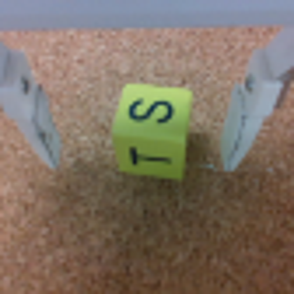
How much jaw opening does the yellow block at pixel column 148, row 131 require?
Approximately 3.2 cm

